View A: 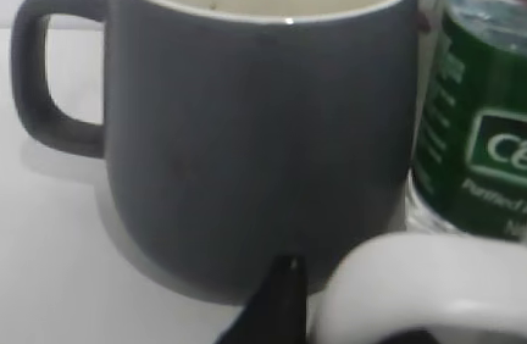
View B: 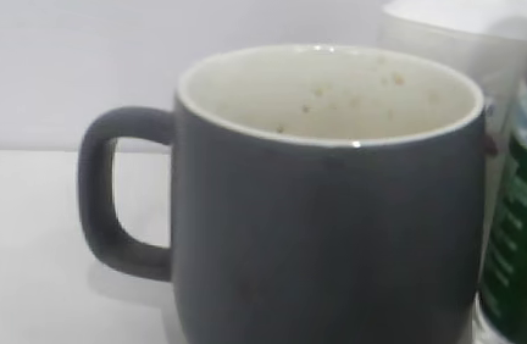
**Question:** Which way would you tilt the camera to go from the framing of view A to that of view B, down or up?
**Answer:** up

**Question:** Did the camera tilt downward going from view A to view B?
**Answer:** no

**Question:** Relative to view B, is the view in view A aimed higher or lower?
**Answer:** lower

